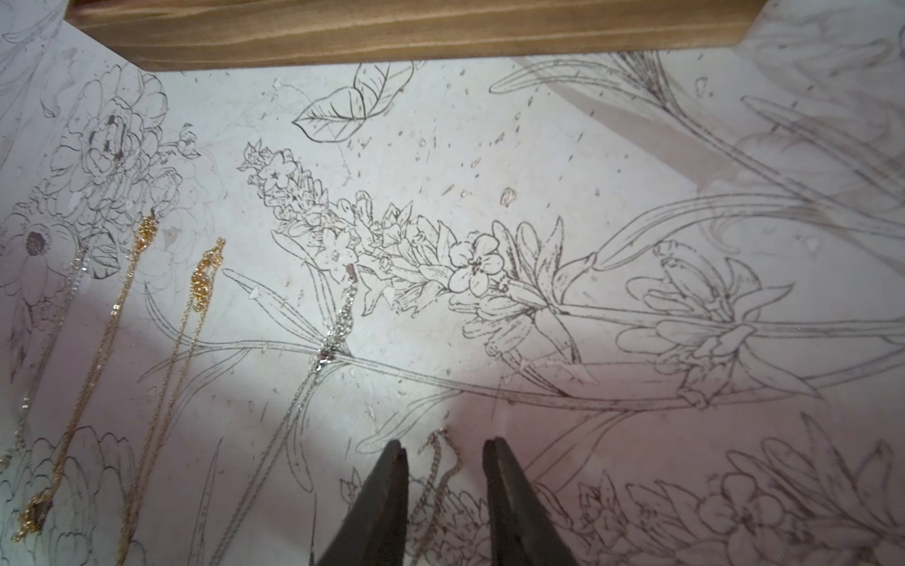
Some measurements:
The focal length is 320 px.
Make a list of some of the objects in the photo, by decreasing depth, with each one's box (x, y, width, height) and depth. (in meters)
- wooden frame: [66, 0, 699, 71]; 0.160 m
- gold chain necklace: [117, 238, 109, 328]; 0.159 m
- gold chain necklace: [409, 428, 54, 138]; 0.111 m

